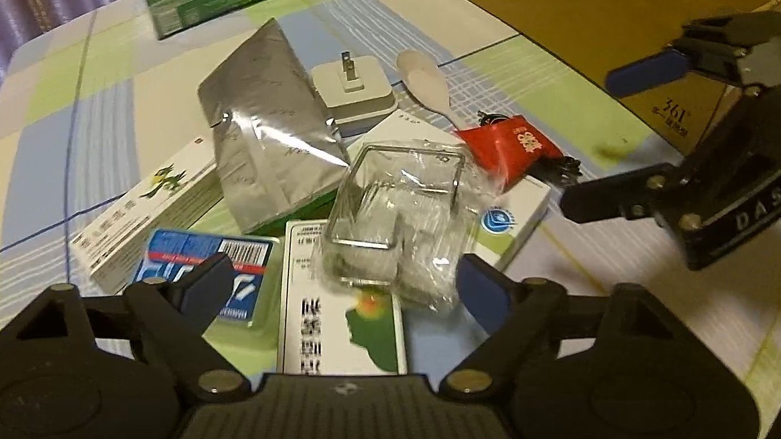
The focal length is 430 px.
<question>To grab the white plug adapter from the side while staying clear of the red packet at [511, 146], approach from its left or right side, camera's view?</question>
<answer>left</answer>
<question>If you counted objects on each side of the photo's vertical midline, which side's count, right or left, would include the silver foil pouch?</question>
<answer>left</answer>
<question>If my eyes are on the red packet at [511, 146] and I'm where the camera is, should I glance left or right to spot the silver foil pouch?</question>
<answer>left</answer>
